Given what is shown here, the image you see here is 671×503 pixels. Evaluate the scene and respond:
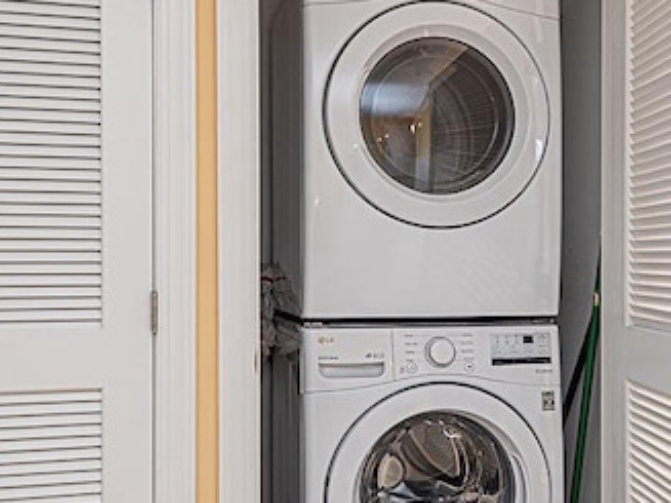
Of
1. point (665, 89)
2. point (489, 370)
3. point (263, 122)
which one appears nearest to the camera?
point (665, 89)

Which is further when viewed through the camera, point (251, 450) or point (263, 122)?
point (263, 122)

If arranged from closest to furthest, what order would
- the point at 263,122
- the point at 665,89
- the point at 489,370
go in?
the point at 665,89
the point at 489,370
the point at 263,122

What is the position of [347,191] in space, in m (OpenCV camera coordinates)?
(0.03, -0.14, 2.28)

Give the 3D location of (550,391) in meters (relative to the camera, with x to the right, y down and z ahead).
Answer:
(0.53, 0.34, 2.39)

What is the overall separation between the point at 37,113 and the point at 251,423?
773mm

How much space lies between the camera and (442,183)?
7.93 ft

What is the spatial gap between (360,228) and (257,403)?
47cm

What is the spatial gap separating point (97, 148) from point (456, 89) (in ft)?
2.92

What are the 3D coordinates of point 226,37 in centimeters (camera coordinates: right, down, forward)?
(-23, -45, 208)

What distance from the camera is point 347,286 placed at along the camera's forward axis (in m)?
2.31

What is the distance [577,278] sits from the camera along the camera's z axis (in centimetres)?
279

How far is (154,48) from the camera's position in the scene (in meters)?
2.05

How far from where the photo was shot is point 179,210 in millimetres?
2061

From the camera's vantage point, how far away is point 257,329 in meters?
2.14

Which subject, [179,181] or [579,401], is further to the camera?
[579,401]

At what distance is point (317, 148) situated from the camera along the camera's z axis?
2275mm

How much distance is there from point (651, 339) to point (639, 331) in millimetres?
66

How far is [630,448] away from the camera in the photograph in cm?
219

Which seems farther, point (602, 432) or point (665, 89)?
point (602, 432)

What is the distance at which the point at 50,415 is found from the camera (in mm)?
2021

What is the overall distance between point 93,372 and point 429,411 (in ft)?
2.57

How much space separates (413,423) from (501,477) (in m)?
0.27
